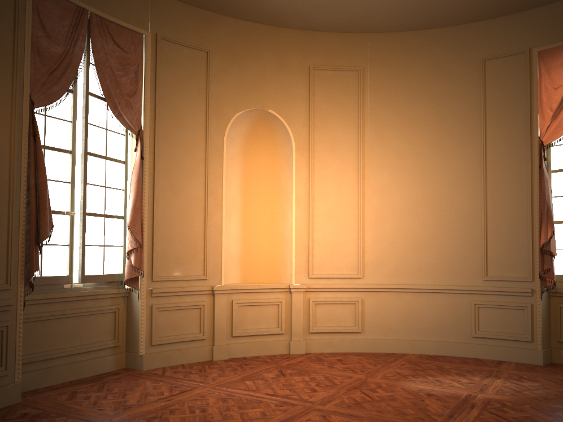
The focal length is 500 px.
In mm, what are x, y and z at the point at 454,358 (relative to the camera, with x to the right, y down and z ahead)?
(2139, 1821, 6025)

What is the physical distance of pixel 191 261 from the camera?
5.95 metres

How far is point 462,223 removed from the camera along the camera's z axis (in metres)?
6.28

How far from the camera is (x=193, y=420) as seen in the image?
150 inches

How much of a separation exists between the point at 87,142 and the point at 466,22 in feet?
15.9

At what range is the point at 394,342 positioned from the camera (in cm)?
638

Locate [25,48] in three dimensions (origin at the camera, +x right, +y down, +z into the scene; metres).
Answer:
(-2.25, -1.43, 4.56)

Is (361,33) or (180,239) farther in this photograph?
(361,33)

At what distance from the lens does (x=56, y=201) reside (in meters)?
5.03

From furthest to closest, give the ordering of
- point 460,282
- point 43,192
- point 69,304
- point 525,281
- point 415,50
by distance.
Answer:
point 415,50
point 460,282
point 525,281
point 69,304
point 43,192

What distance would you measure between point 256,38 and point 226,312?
351 centimetres

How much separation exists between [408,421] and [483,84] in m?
4.39

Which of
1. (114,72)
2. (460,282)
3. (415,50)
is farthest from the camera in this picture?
(415,50)

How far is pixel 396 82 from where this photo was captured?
22.0ft

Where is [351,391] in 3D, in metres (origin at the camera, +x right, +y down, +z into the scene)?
(0.65, 1.68, 4.57)

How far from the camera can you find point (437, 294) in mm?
6318

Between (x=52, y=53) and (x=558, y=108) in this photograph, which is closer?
(x=52, y=53)

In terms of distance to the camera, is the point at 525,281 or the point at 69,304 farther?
the point at 525,281

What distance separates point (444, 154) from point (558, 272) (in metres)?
1.98

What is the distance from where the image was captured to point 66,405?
166 inches

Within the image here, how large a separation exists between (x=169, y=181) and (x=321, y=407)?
3092mm

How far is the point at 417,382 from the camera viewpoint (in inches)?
192

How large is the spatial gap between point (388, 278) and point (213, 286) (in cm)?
227
